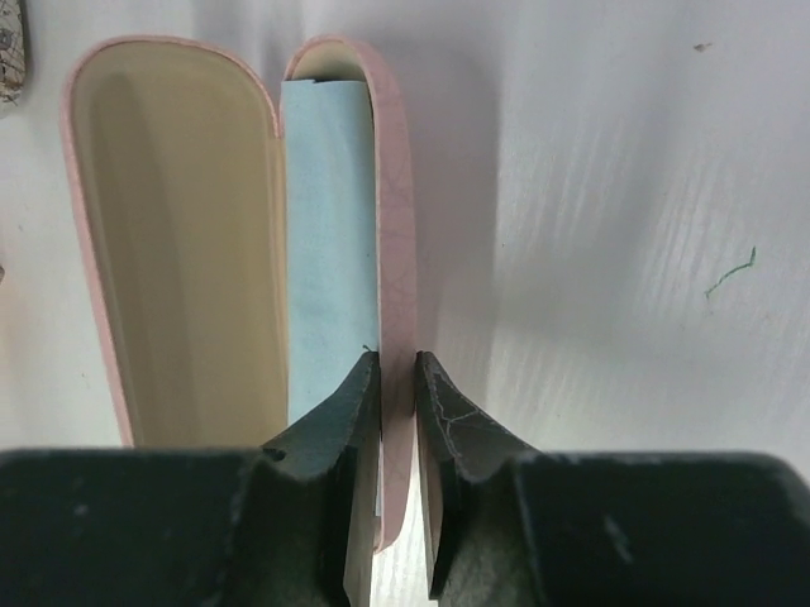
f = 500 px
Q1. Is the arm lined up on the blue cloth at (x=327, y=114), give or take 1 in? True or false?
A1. false

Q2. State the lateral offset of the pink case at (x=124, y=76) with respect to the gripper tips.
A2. I'd say 7.2 cm to the left.

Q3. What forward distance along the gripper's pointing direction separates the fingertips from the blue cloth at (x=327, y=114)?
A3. Around 4.2 cm to go.

